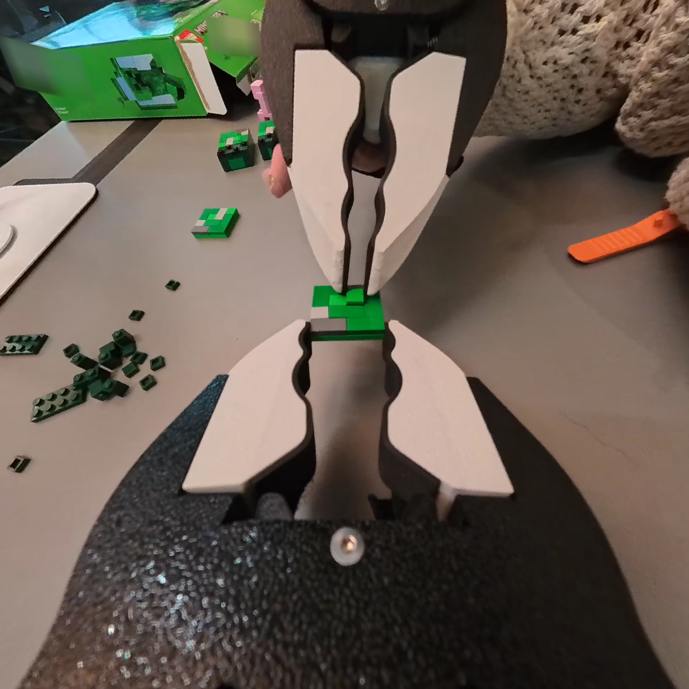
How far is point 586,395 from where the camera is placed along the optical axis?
0.149 m

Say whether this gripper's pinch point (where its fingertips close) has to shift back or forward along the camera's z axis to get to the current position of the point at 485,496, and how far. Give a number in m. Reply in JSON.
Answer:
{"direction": "back", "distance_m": 0.082}

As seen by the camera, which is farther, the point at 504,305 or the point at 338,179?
the point at 504,305

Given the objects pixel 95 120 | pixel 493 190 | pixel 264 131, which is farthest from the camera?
pixel 95 120

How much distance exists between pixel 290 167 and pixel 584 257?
18.9 cm

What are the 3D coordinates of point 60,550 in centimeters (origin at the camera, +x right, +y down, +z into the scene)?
(-14.2, 10.3, 14.4)

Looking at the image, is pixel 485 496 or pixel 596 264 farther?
pixel 596 264

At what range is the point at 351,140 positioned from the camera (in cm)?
11.9

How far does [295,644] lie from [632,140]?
315 millimetres

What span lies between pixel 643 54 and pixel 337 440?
28.5 centimetres

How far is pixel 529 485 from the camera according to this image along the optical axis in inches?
2.48

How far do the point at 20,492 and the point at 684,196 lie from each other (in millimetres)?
390

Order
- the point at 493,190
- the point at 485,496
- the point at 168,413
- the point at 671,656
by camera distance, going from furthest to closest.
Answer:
the point at 493,190 → the point at 168,413 → the point at 671,656 → the point at 485,496

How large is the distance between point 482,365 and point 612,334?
0.244 feet

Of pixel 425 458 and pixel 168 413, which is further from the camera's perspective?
pixel 168 413

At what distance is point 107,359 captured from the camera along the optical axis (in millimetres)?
189

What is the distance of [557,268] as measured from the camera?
0.190 meters

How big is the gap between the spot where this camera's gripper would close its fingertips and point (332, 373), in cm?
4.1

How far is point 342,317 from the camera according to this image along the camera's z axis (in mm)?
126

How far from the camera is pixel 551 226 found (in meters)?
0.209

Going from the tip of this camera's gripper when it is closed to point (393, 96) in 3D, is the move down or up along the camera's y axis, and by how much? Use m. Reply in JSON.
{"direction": "up", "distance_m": 0.086}

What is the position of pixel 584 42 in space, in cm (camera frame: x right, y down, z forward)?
(14.5, -18.2, 17.4)

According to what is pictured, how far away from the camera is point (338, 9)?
10.5 cm

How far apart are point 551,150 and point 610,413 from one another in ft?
0.776

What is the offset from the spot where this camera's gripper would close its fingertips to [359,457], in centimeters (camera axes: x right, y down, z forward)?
(0.7, 6.7, 0.5)

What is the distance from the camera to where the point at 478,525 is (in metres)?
0.056

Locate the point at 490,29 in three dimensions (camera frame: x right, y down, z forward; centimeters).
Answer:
(5.4, -11.6, 10.6)
